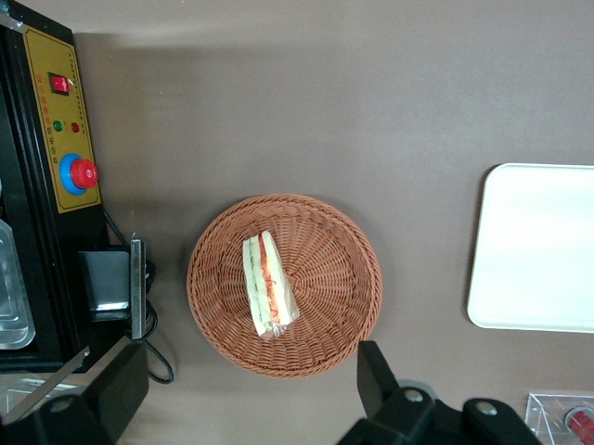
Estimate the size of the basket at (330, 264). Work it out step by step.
Actual size ≈ 29.1 cm
Edge pixels: (187, 286), (381, 286)
Size in the image = 381 - 187 = 194 px
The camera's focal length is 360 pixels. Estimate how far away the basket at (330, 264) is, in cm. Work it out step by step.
Distance from the camera = focal length · actual size / size in the image = 360 · 29.1 / 194 = 54.0 cm
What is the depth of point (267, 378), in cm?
63.5
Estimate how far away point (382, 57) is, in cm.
51.5
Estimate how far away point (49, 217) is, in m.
0.463
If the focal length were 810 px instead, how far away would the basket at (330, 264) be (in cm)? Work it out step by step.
Distance from the camera = focal length · actual size / size in the image = 810 · 29.1 / 194 = 121.5 cm
